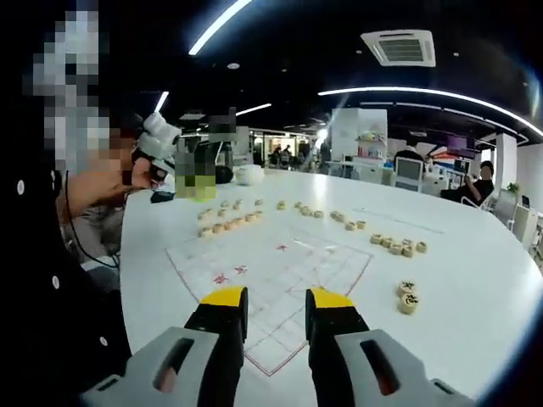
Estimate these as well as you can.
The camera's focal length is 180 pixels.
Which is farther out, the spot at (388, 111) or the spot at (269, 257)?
I think the spot at (388, 111).
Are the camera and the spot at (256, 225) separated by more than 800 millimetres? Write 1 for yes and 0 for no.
0
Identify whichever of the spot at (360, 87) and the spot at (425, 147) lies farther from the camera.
The spot at (425, 147) is the more distant one.
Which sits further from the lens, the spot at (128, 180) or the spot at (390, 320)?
The more distant is the spot at (128, 180).
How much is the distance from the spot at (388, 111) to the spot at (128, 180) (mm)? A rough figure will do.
~5793 millimetres
